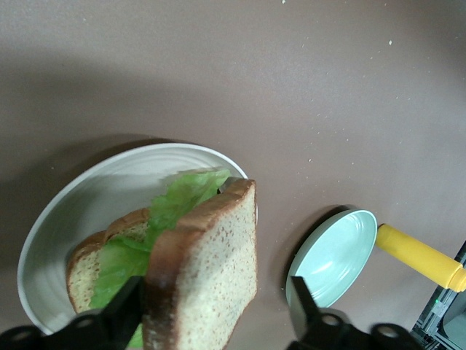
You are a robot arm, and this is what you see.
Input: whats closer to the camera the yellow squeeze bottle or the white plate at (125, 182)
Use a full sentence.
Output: Of the yellow squeeze bottle and the white plate at (125, 182), the lower depth value goes to the white plate.
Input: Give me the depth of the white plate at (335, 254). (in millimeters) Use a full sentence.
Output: Along the camera's viewing axis, the white plate at (335, 254) is 478 mm out.
